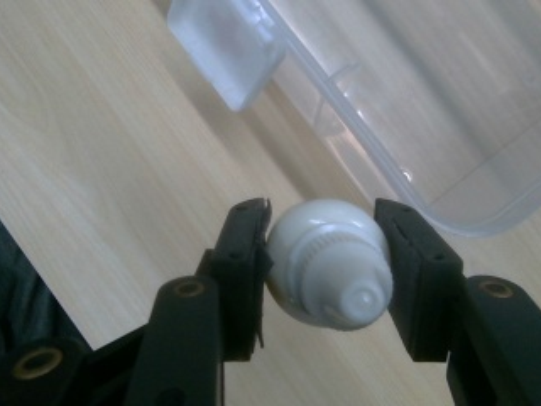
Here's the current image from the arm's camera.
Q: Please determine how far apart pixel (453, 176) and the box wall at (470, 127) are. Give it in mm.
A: roughly 38 millimetres
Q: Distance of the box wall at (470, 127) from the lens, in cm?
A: roughly 25.9 centimetres
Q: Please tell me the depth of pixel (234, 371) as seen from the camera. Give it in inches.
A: roughly 10.2 inches
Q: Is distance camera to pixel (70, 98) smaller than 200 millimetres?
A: no
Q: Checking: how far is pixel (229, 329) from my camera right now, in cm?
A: roughly 7.6 centimetres
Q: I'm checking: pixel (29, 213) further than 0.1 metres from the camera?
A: yes
